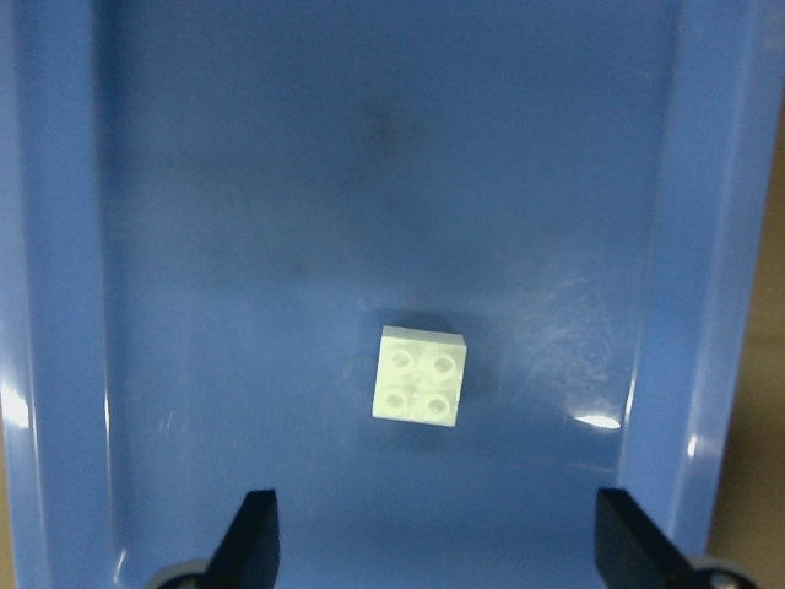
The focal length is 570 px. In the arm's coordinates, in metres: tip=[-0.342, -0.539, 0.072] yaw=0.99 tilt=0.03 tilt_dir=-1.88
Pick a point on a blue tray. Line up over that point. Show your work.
Blue tray: at (247, 184)
Going straight down, the gripper lands at: (434, 428)
Offset right in the picture ≈ -0.071 m
Offset up in the picture ≈ 0.094 m
Picture right, in the arm's axes = (cos(yaw), sin(yaw)) = (cos(0.99), sin(0.99)) = (0.549, 0.836)
Picture up, in the arm's axes = (-sin(yaw), cos(yaw)) = (-0.836, 0.549)
Move = offset right × picture right + offset up × picture up = -0.071 × (0.549, 0.836) + 0.094 × (-0.836, 0.549) = (-0.118, -0.008) m
Goal = tip + move = (-0.342, -0.539) + (-0.118, -0.008) = (-0.460, -0.547) m
Length of the move = √((-0.118)² + (-0.008)²) = 0.118 m
Lined up before the move (within 0.02 m)? 0.118 ≥ 0.02, so no
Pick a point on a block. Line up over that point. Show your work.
Block: at (421, 362)
Going straight down, the gripper lands at: (434, 428)
Offset right in the picture ≈ -0.004 m
Offset up in the picture ≈ 0.026 m
Picture right, in the arm's axes = (cos(yaw), sin(yaw)) = (cos(0.99), sin(0.99)) = (0.549, 0.836)
Picture up, in the arm's axes = (-sin(yaw), cos(yaw)) = (-0.836, 0.549)
Move = offset right × picture right + offset up × picture up = -0.004 × (0.549, 0.836) + 0.026 × (-0.836, 0.549) = (-0.024, 0.011) m
Goal = tip + move = (-0.342, -0.539) + (-0.024, 0.011) = (-0.366, -0.528) m
Length of the move = √((-0.024)² + 0.011²) = 0.026 m
Lined up before the move (within 0.02 m)? 0.026 ≥ 0.02, so no
